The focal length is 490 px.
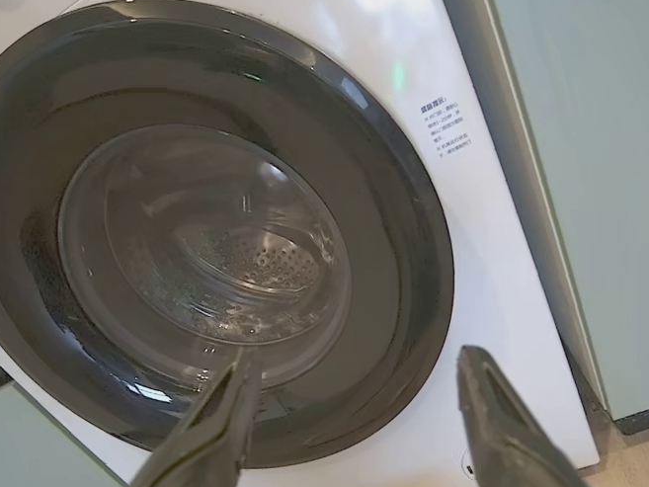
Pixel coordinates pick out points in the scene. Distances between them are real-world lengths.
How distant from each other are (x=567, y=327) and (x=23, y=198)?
1.889 feet

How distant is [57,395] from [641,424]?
71.3 cm

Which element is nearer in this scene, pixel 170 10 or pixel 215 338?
pixel 170 10

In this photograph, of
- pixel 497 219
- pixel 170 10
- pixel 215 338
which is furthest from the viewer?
pixel 215 338

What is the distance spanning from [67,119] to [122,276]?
0.568 feet

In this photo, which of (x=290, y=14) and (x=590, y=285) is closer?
(x=290, y=14)

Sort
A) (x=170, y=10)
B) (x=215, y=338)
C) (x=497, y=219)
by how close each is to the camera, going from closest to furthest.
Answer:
(x=170, y=10), (x=497, y=219), (x=215, y=338)

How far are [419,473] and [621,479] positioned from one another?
264mm

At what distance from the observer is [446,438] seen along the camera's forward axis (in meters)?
0.581

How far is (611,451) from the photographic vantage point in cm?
62.1

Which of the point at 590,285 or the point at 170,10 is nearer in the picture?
the point at 170,10

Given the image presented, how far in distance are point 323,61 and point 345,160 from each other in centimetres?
8.0

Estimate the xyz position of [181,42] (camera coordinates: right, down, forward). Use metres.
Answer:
(-0.113, -0.158, 0.402)

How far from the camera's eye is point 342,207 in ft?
1.484

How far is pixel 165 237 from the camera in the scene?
0.522m

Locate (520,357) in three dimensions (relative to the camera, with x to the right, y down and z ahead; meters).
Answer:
(0.218, 0.127, 0.524)

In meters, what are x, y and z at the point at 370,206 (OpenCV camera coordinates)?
(0.042, -0.032, 0.439)

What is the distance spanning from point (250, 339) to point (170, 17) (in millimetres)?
332

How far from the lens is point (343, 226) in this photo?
1.514ft

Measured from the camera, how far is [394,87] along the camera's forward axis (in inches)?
16.54

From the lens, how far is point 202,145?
0.469 metres

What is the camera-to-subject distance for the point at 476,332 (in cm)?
51.2

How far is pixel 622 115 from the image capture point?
1.408 feet
